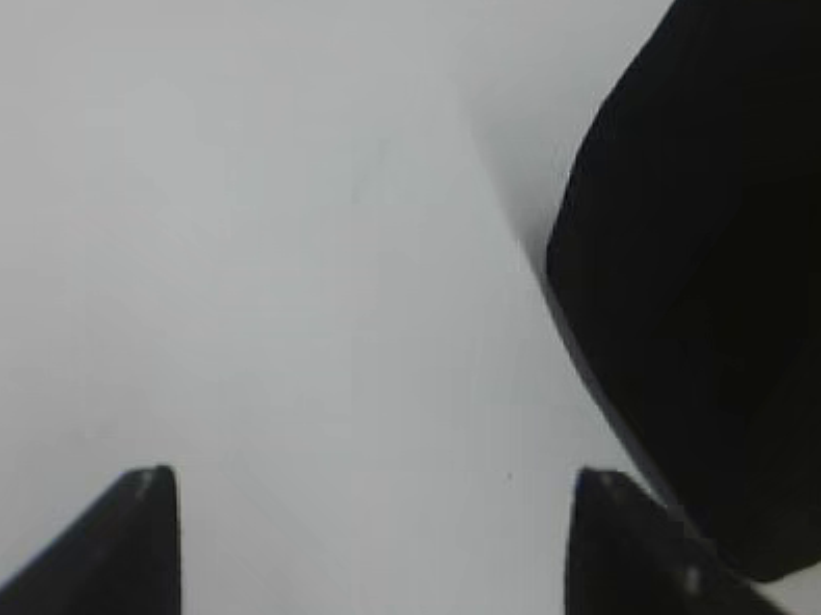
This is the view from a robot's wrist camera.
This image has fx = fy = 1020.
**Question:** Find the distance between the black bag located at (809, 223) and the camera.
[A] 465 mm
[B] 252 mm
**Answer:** [B] 252 mm

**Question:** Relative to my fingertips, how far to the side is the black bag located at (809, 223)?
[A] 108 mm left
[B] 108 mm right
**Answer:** [B] 108 mm right

